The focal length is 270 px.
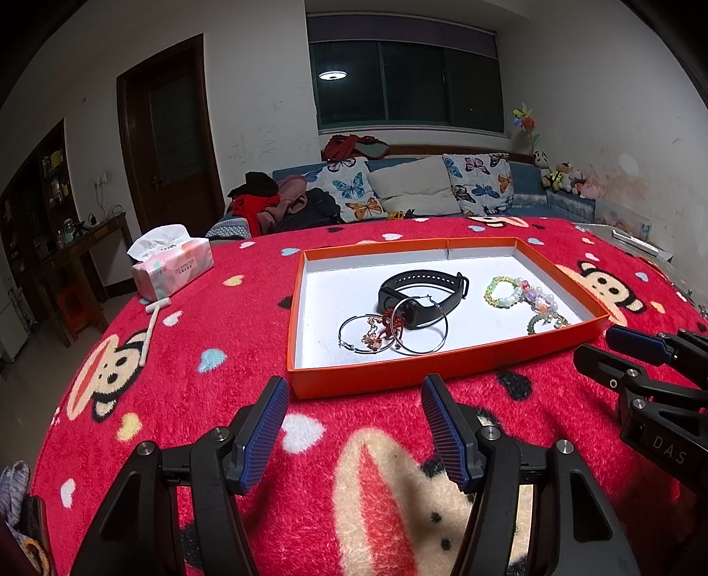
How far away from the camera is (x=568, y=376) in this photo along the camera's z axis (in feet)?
0.566

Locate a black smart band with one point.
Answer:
(421,292)

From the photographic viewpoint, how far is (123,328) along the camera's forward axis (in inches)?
11.04

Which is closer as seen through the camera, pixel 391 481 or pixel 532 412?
pixel 391 481

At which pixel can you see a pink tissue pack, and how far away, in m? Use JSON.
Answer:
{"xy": [173, 265], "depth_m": 0.329}

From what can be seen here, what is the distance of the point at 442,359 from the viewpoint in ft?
0.560

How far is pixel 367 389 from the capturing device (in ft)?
0.593

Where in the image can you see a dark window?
(407, 84)

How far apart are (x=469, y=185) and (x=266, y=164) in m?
1.493

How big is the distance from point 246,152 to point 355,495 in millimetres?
2156

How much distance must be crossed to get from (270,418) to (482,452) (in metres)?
0.073

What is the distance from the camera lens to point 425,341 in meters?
0.223

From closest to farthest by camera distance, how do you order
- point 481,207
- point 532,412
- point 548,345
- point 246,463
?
point 246,463 → point 532,412 → point 548,345 → point 481,207

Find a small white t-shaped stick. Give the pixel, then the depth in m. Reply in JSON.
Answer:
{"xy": [152, 323], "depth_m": 0.276}

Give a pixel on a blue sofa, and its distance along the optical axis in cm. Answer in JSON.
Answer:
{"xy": [526, 186], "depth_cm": 183.5}

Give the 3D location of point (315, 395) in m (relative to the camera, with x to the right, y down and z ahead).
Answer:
(-0.027, 0.060, 0.180)

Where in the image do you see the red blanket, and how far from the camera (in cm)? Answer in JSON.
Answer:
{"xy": [186, 390], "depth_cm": 19.5}

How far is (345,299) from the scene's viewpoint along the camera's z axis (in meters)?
0.281

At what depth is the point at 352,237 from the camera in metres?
0.443

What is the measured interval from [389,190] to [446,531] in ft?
6.094

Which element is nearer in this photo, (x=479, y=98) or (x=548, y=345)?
(x=548, y=345)

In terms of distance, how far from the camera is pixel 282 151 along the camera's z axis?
1.727 metres

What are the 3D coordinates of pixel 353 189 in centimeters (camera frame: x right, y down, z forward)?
(-1.0, -77.2, 166.2)
